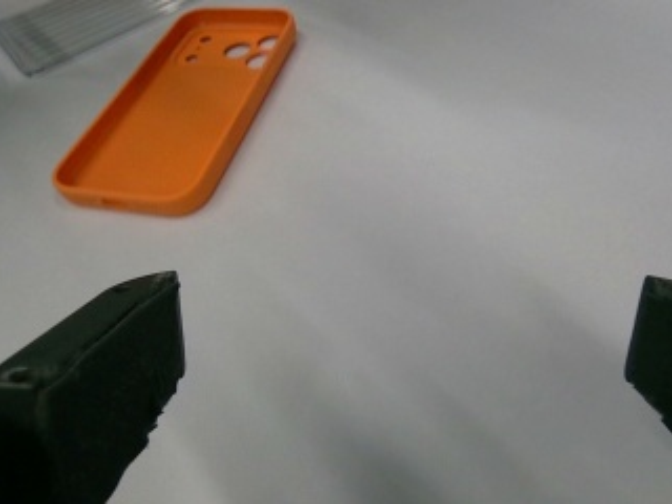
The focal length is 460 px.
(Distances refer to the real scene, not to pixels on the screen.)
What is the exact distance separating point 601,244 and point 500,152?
0.194ft

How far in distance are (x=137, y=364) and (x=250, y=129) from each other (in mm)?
176

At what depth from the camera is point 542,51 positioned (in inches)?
9.27

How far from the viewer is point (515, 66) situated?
0.756 feet

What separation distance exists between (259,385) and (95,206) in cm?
12.0

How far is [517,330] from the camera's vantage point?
146mm

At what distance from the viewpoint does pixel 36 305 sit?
0.182 meters

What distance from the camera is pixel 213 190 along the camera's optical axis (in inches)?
8.05

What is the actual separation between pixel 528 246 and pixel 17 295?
0.199 meters

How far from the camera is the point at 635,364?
0.083m

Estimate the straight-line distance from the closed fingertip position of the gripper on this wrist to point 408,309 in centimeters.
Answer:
4.8

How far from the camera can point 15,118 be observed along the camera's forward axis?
266mm

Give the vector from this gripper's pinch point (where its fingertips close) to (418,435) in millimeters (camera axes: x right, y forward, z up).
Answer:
(10, 20, -47)

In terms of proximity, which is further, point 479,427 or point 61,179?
point 61,179

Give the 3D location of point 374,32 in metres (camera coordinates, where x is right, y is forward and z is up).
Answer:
(0.023, 0.269, 0.130)

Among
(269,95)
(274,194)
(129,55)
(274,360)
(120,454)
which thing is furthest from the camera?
(129,55)

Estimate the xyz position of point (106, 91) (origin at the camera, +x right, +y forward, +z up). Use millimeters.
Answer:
(-133, 270, 93)

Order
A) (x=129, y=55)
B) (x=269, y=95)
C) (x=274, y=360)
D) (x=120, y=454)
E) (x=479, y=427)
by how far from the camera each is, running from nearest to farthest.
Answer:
(x=120, y=454)
(x=479, y=427)
(x=274, y=360)
(x=269, y=95)
(x=129, y=55)

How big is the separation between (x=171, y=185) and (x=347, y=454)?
0.458 feet

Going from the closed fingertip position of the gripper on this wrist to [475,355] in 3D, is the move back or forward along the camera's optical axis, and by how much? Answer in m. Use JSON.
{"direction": "forward", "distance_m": 0.031}

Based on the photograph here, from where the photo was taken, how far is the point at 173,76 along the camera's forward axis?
26.3 centimetres

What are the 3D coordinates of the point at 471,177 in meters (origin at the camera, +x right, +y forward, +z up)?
(0.057, 0.189, 0.031)

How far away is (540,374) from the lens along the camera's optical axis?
0.136 m

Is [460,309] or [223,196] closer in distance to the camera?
[460,309]

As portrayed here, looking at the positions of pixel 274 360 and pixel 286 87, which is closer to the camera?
pixel 274 360

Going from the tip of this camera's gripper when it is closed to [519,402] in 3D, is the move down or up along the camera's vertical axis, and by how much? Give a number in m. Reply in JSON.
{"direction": "down", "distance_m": 0.038}

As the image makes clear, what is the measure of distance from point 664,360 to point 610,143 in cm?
14.3
